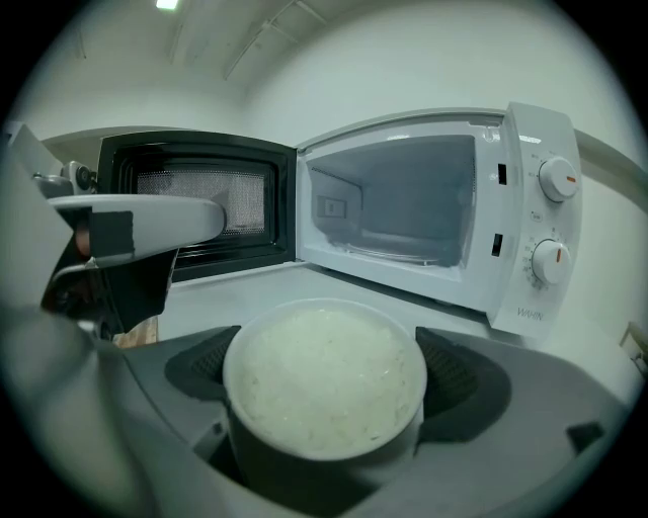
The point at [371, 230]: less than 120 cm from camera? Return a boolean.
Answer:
true
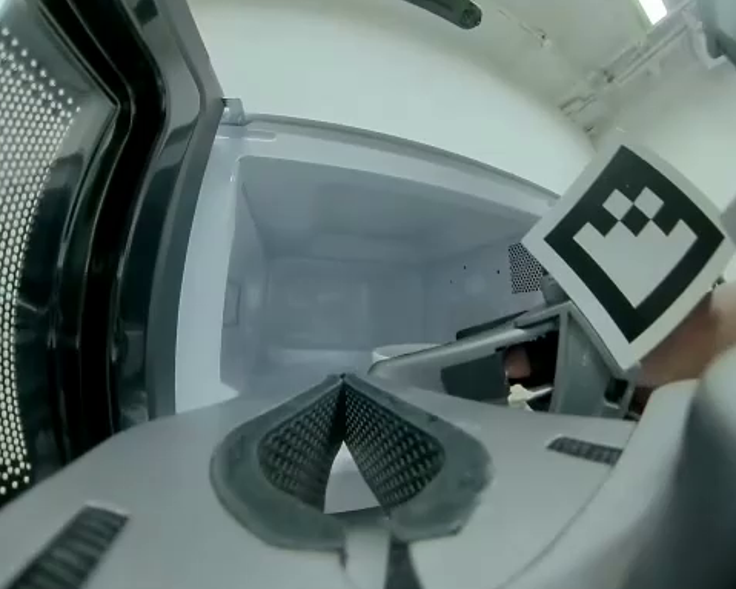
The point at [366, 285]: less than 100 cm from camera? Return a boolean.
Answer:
true
